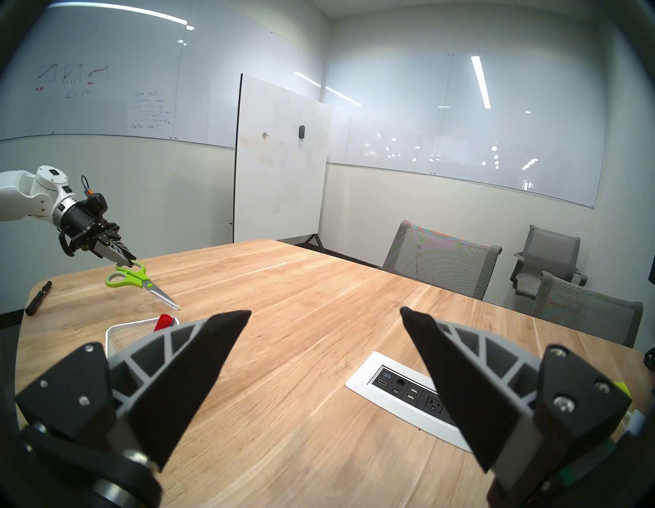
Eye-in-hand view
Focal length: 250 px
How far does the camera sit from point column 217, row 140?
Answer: Close to 212 centimetres.
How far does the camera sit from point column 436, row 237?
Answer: Close to 104 centimetres.
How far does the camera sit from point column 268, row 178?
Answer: Close to 233 centimetres.
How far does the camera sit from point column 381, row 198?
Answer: Close to 274 centimetres.
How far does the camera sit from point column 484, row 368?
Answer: Close to 6 centimetres.
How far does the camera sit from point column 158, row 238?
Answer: Close to 194 centimetres.
